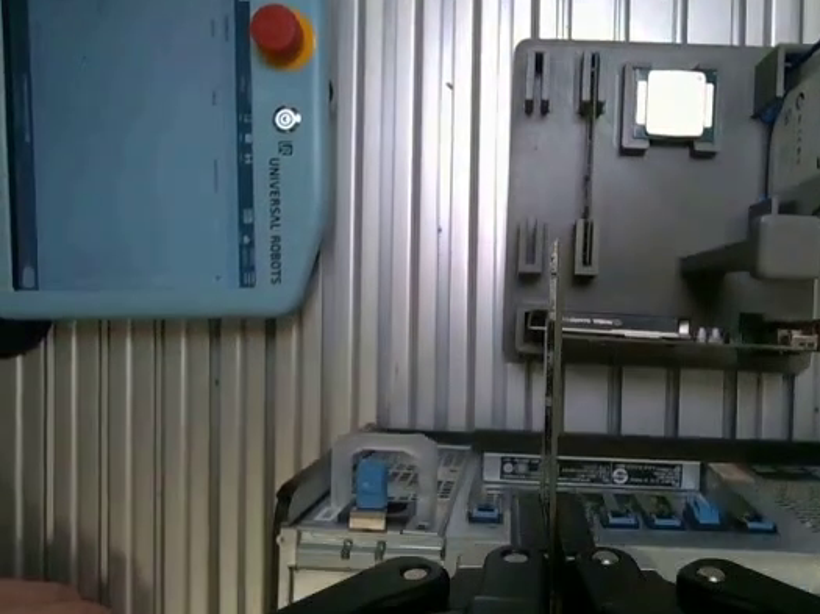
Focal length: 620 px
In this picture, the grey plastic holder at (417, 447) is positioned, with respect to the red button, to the right.
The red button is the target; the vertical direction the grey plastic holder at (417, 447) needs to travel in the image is up.
